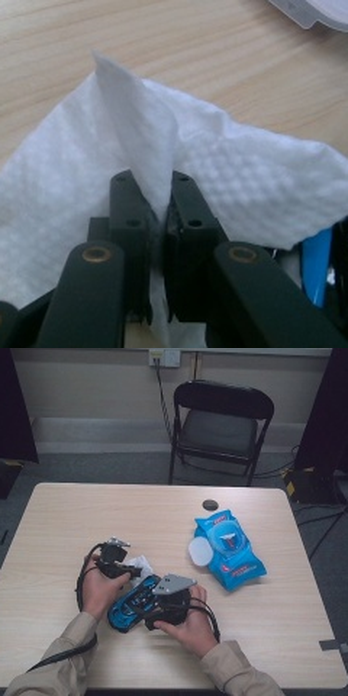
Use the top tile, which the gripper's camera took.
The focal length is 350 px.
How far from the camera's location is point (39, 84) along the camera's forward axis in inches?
4.80

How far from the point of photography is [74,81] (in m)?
0.129

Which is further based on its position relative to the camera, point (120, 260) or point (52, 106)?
point (52, 106)

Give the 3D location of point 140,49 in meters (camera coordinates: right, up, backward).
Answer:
(-0.014, 0.053, -0.149)

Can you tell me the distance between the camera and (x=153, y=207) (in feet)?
0.276

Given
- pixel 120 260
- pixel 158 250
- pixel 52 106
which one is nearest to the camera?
pixel 120 260

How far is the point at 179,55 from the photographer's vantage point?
0.156 m

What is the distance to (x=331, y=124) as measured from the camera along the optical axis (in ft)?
0.575

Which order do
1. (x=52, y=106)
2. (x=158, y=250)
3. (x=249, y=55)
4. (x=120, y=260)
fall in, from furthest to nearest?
(x=249, y=55) > (x=52, y=106) > (x=158, y=250) > (x=120, y=260)

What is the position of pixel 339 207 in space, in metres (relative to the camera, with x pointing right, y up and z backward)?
(0.043, -0.009, -0.101)

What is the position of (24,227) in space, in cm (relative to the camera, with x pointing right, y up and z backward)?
(-3.9, -1.4, -8.7)

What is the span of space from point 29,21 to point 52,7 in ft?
0.043

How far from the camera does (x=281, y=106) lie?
0.167 meters

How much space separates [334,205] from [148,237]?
54 millimetres

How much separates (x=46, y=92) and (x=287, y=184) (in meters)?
0.086

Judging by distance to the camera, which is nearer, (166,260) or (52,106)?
(166,260)

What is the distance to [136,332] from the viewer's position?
9.1 cm

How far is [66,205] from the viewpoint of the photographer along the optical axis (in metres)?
0.091

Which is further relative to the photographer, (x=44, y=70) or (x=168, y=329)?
(x=44, y=70)

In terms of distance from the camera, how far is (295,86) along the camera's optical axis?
0.177m

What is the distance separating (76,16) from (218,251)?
0.119 meters

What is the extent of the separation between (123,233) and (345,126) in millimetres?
144

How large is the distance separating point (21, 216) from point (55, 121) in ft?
0.098
